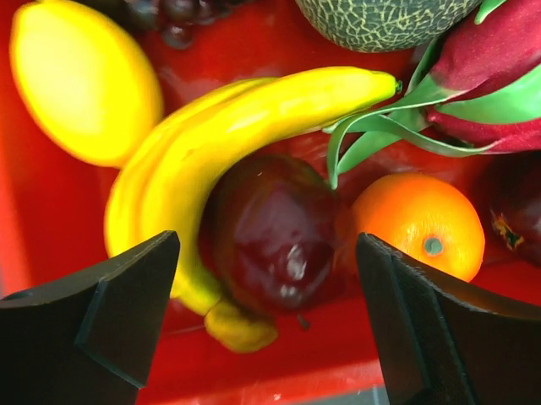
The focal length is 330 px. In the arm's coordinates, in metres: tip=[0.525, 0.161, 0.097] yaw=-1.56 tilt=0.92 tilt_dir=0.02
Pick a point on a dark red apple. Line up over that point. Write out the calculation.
Dark red apple: at (270, 231)
Going straight down, the gripper lands at: (265, 241)
Offset right in the picture ≈ 0.003 m
Offset up in the picture ≈ 0.005 m
Picture right, in the arm's axes = (cos(yaw), sin(yaw)) = (cos(-1.56), sin(-1.56)) = (0.011, -1.000)
Picture up, in the arm's axes = (-sin(yaw), cos(yaw)) = (1.000, 0.011)
Move = offset right × picture right + offset up × picture up = 0.003 × (0.011, -1.000) + 0.005 × (1.000, 0.011) = (0.005, -0.003) m
New position = tip + move = (0.525, 0.161) + (0.005, -0.003) = (0.530, 0.158) m
Distance to move = √(0.005² + (-0.003)²) = 0.006 m
Lined up before the move (within 0.02 m)? 0.006 < 0.02, so yes
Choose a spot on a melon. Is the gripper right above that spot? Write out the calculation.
Melon: at (380, 17)
Going straight down, the gripper lands at: (265, 241)
Offset right in the picture ≈ 0.048 m
Offset up in the picture ≈ 0.093 m
Picture right, in the arm's axes = (cos(yaw), sin(yaw)) = (cos(-1.56), sin(-1.56)) = (0.011, -1.000)
Picture up, in the arm's axes = (-sin(yaw), cos(yaw)) = (1.000, 0.011)
Move = offset right × picture right + offset up × picture up = 0.048 × (0.011, -1.000) + 0.093 × (1.000, 0.011) = (0.094, -0.047) m
New position = tip + move = (0.525, 0.161) + (0.094, -0.047) = (0.619, 0.114) m
Distance to move = √(0.094² + (-0.047)²) = 0.105 m
Lined up (within 0.02 m)? 0.105 ≥ 0.02, so no
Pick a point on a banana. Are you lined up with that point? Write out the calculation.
Banana: at (227, 127)
Going straight down, the gripper lands at: (265, 241)
Offset right in the picture ≈ -0.017 m
Offset up in the picture ≈ 0.052 m
Picture right, in the arm's axes = (cos(yaw), sin(yaw)) = (cos(-1.56), sin(-1.56)) = (0.011, -1.000)
Picture up, in the arm's axes = (-sin(yaw), cos(yaw)) = (1.000, 0.011)
Move = offset right × picture right + offset up × picture up = -0.017 × (0.011, -1.000) + 0.052 × (1.000, 0.011) = (0.052, 0.018) m
New position = tip + move = (0.525, 0.161) + (0.052, 0.018) = (0.577, 0.179) m
Distance to move = √(0.052² + 0.018²) = 0.055 m
Lined up (within 0.02 m)? 0.055 ≥ 0.02, so no
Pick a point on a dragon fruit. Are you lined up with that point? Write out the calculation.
Dragon fruit: at (499, 59)
Going straight down, the gripper lands at: (265, 241)
Offset right in the picture ≈ 0.105 m
Offset up in the picture ≈ 0.083 m
Picture right, in the arm's axes = (cos(yaw), sin(yaw)) = (cos(-1.56), sin(-1.56)) = (0.011, -1.000)
Picture up, in the arm's axes = (-sin(yaw), cos(yaw)) = (1.000, 0.011)
Move = offset right × picture right + offset up × picture up = 0.105 × (0.011, -1.000) + 0.083 × (1.000, 0.011) = (0.084, -0.104) m
New position = tip + move = (0.525, 0.161) + (0.084, -0.104) = (0.609, 0.057) m
Distance to move = √(0.084² + (-0.104)²) = 0.134 m
Lined up (within 0.02 m)? 0.134 ≥ 0.02, so no
